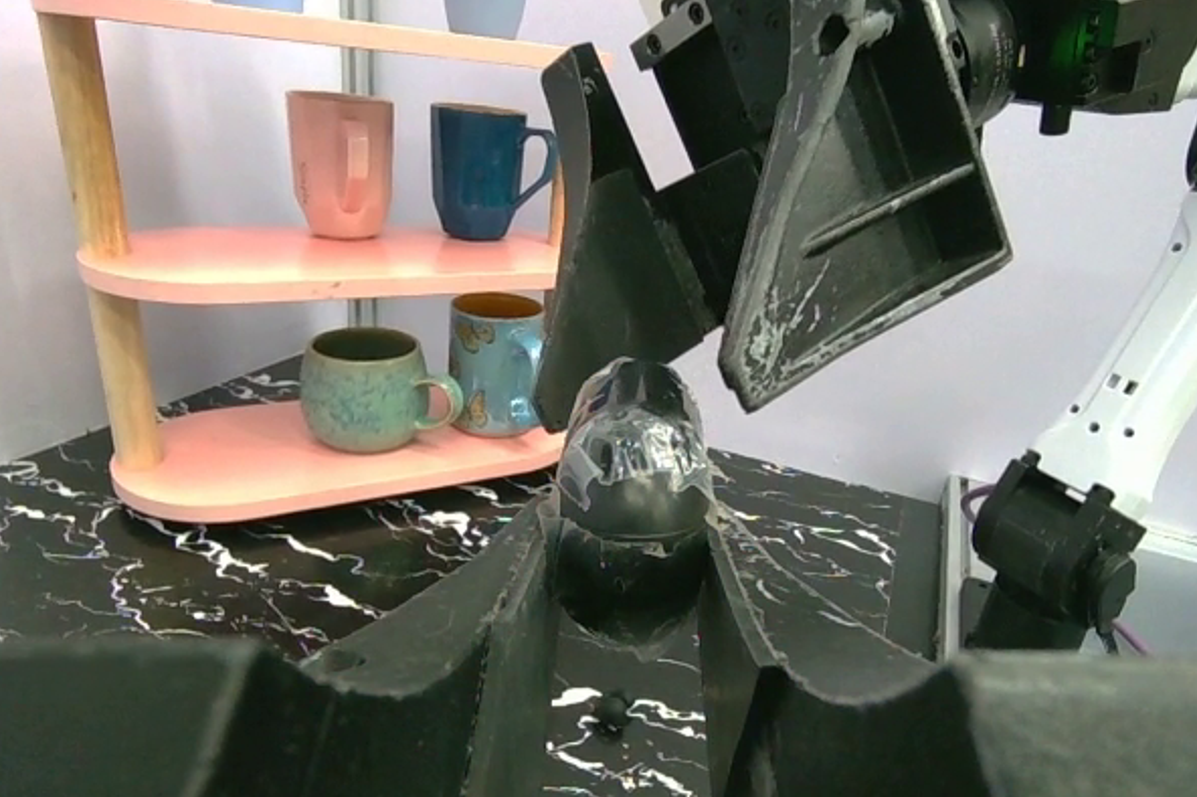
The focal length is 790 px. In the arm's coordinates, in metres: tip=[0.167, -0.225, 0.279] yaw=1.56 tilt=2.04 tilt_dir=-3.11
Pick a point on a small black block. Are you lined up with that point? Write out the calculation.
Small black block: at (633, 464)
Going straight down, the gripper lands at: (625, 522)
Offset right in the image ≈ -0.001 m
Offset up in the image ≈ -0.029 m (measured in the arm's xy plane; from this camera angle, the point appears above the landing spot)
Image right, in the arm's axes = (cos(yaw), sin(yaw)) = (cos(1.56), sin(1.56)) = (0.011, 1.000)
Image up, in the arm's axes = (-sin(yaw), cos(yaw)) = (-1.000, 0.011)
Move = offset right × image right + offset up × image up = -0.001 × (0.011, 1.000) + (-0.029) × (-1.000, 0.011) = (0.029, -0.001) m
New position = tip + move = (0.167, -0.225) + (0.029, -0.001) = (0.196, -0.226) m
Length of the move = √(0.029² + (-0.001)²) = 0.029 m
Lined up (within 0.02 m)? 0.029 ≥ 0.02, so no
